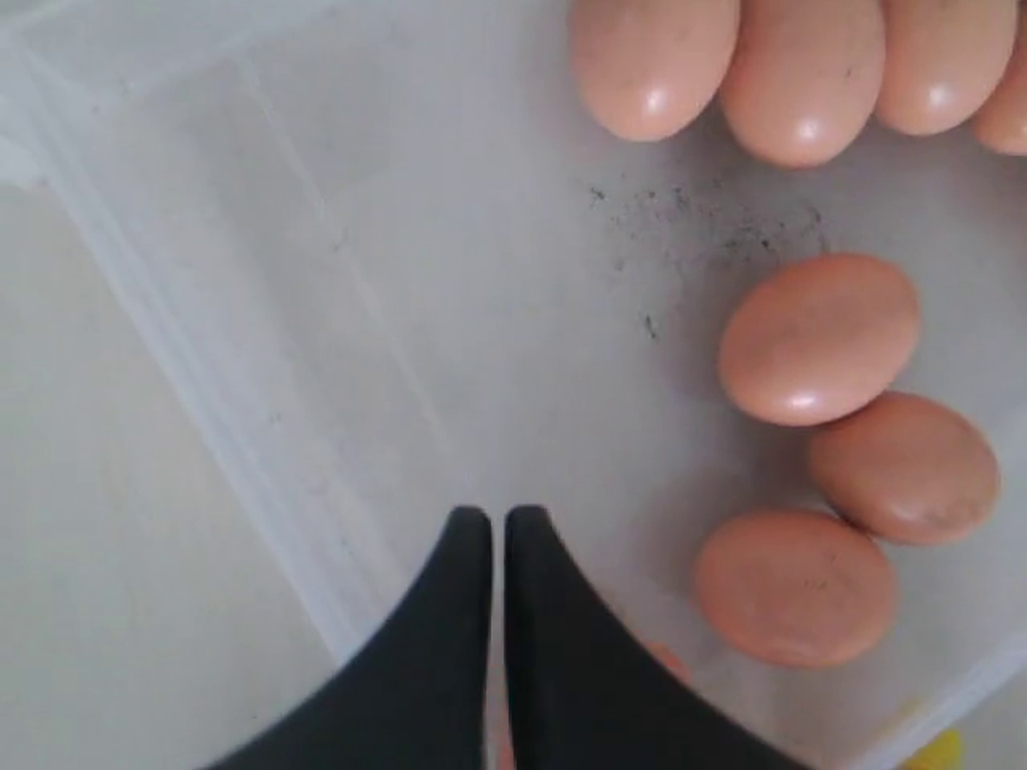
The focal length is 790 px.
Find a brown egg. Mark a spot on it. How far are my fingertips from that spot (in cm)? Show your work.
Where the fingertips would meet: pixel (507, 561), depth ~ 12.0 cm
Brown egg: pixel (793, 586), depth ~ 20.8 cm
Forward = object depth - fingertip depth = 20.8 - 12.0 = 8.8 cm
Right of the fingertips ~ 7.4 cm
Down from the fingertips ~ 3.0 cm
Total distance = sqrt(forward**2 + right**2 + down**2) = sqrt(8.8**2 + 7.4**2 + 3.0**2) = 11.9 cm
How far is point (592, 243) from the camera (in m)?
0.235
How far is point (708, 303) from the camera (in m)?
0.245
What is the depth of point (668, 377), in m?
0.243
